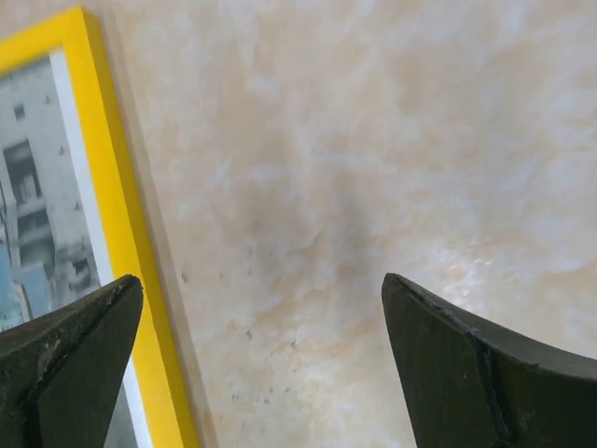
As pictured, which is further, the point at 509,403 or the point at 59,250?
the point at 59,250

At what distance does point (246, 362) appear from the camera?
25.2 cm

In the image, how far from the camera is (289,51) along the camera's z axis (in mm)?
261

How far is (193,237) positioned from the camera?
0.862 feet

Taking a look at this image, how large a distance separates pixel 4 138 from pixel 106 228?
118 mm

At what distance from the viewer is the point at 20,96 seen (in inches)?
11.30

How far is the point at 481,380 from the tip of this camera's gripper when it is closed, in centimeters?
8.3

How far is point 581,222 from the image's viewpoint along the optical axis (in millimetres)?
230

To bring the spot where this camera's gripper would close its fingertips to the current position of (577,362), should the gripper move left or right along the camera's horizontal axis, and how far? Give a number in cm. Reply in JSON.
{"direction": "right", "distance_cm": 6.5}

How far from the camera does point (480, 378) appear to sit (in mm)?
84

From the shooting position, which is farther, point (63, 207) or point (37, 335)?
point (63, 207)

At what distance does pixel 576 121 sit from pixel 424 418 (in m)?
0.203

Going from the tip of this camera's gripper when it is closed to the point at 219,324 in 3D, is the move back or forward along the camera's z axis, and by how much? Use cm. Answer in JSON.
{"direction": "forward", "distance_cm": 10.8}

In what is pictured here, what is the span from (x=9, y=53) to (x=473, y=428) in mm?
359

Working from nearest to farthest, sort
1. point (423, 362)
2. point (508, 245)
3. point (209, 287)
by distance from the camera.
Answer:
point (423, 362), point (508, 245), point (209, 287)

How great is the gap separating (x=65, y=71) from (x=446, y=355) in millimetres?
303

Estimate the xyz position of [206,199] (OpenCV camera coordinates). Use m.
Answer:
(-0.061, -0.016, 0.263)

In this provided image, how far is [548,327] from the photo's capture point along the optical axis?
229 mm

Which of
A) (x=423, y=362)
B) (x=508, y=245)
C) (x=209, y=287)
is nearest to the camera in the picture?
(x=423, y=362)

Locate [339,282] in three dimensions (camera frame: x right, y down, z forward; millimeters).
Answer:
(24, 35, 247)

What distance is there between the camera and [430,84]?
0.810 feet

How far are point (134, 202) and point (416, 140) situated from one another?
185 mm

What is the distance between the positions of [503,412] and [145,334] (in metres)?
0.220

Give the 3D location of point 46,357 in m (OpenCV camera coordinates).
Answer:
(-0.053, 0.028, 0.081)

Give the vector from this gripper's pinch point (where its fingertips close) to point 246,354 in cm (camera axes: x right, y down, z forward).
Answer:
(-1.9, 6.1, 10.4)

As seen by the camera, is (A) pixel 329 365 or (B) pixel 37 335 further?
(A) pixel 329 365

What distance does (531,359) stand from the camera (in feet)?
0.252
